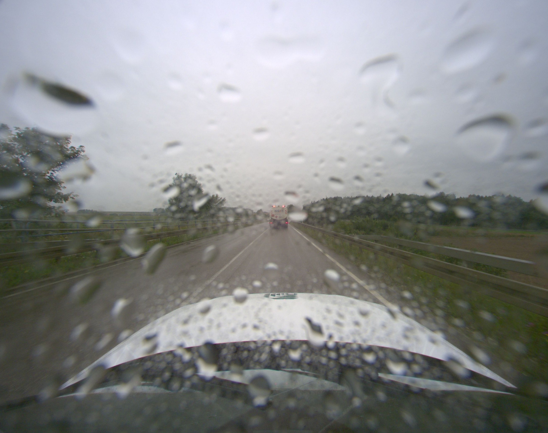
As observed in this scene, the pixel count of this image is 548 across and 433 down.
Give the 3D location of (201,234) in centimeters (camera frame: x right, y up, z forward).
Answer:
(-602, -147, 1619)

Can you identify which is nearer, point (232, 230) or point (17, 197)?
point (17, 197)

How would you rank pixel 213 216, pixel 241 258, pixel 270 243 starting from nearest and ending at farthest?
1. pixel 241 258
2. pixel 270 243
3. pixel 213 216

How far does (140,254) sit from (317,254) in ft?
23.4

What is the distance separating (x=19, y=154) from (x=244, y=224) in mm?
23805

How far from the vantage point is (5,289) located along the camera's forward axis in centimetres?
426

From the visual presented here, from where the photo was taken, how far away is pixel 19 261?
4.94 metres

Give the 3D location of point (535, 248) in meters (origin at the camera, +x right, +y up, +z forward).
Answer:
(83.36, -10.67, 66.40)

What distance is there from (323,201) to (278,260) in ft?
87.6

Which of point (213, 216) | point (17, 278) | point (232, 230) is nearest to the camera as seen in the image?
point (17, 278)

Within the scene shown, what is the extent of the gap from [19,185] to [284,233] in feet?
70.6

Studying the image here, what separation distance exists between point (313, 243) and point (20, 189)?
51.2 ft

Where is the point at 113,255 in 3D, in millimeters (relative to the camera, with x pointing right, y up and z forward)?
(-5898, -1404, 7335)

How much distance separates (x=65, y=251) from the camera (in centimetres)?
610

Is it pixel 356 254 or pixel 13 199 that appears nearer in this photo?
pixel 356 254

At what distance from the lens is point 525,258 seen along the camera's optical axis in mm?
50947

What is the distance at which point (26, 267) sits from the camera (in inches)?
214

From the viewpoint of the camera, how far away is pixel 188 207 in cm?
2727

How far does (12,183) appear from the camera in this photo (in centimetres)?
1024

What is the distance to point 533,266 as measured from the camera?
42.0 m

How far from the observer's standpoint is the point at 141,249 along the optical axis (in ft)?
28.3

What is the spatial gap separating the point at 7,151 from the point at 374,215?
87.5ft

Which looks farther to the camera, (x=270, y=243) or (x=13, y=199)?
(x=270, y=243)
